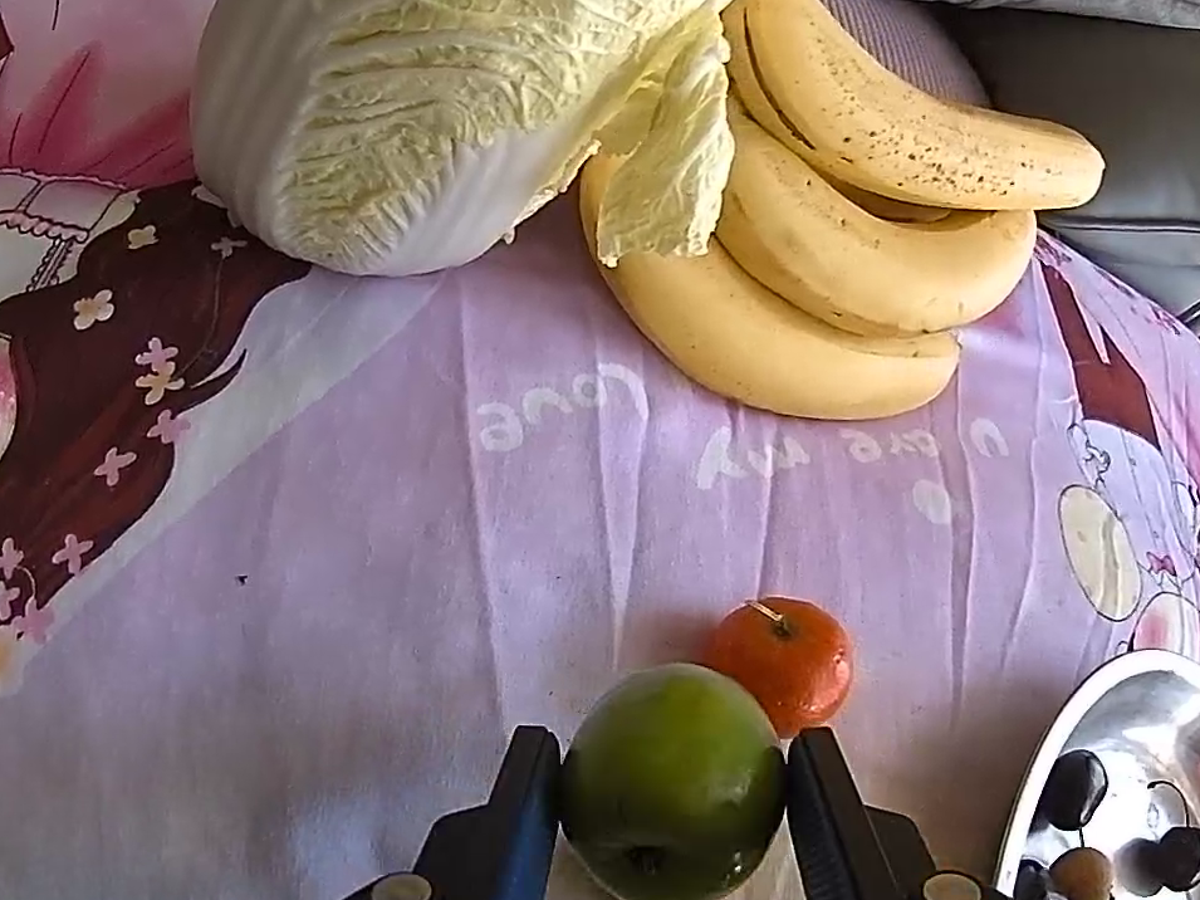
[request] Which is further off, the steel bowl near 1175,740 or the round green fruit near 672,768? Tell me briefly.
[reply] The steel bowl is further away.
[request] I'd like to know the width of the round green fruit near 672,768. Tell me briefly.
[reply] Around 1.4 inches, I'd say.
